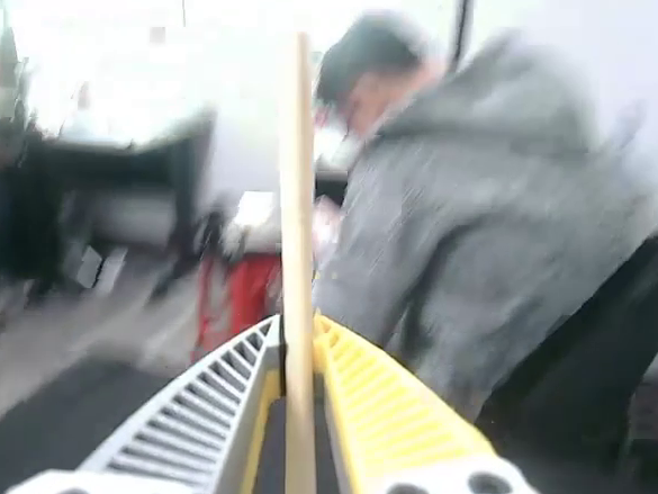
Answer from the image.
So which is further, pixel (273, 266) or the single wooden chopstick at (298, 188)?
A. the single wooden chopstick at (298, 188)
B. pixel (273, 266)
B. pixel (273, 266)
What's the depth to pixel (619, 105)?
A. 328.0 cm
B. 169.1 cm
B. 169.1 cm
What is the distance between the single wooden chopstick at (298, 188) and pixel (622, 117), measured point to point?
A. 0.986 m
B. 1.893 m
B. 1.893 m
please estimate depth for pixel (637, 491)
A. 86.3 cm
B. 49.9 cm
B. 49.9 cm
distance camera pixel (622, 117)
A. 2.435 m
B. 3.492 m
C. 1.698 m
C. 1.698 m
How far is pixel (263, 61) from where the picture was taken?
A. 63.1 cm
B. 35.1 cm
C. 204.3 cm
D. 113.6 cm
C. 204.3 cm
